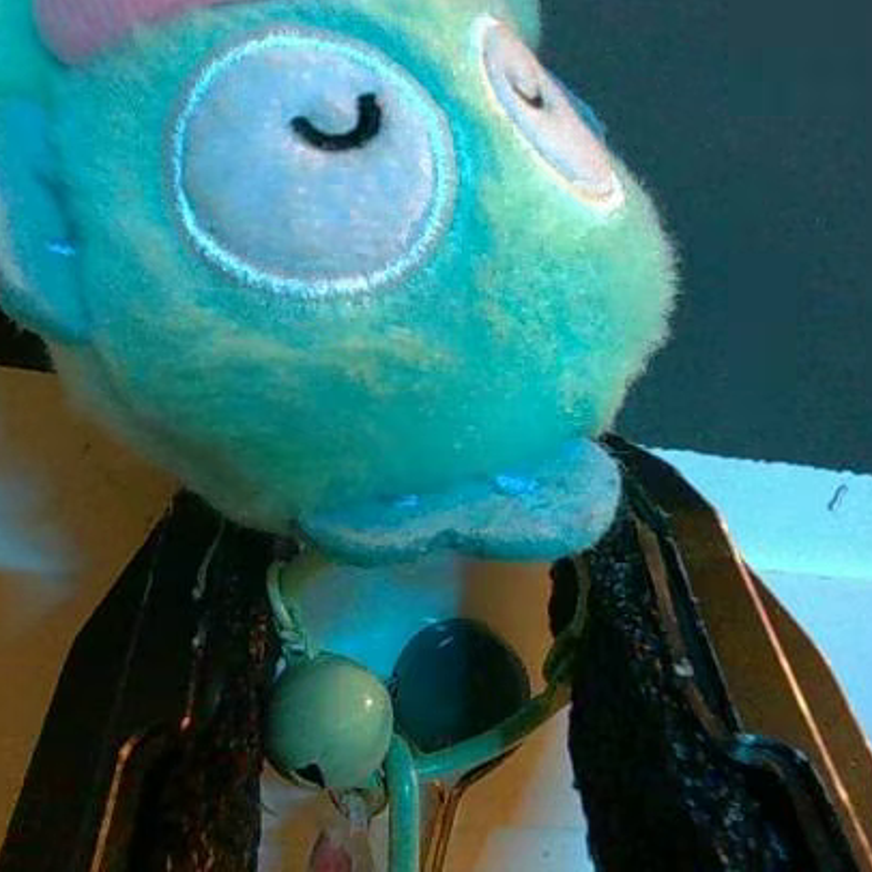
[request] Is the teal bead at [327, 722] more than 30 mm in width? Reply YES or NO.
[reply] NO
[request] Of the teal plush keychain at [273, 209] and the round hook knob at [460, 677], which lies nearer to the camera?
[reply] Of the round hook knob at [460, 677] and the teal plush keychain at [273, 209], the one nearer the lens is the teal plush keychain.
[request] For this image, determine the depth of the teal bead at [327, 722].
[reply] From the lens, the teal bead at [327, 722] is about 88 mm away.
